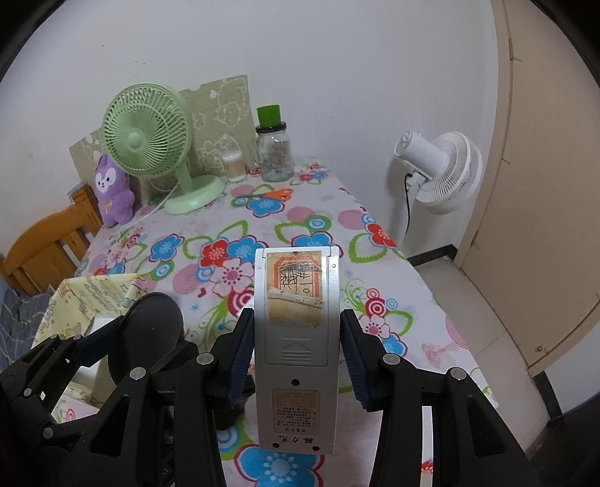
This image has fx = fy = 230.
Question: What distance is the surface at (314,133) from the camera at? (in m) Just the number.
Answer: 0.617

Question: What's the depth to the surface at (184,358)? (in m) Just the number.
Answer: 0.107

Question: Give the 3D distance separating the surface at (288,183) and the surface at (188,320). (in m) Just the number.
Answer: 0.382

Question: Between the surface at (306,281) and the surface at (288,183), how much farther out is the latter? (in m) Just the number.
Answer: 0.417

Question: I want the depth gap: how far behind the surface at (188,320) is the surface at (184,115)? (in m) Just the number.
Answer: 0.052

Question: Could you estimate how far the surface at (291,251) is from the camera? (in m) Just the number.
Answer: 0.117

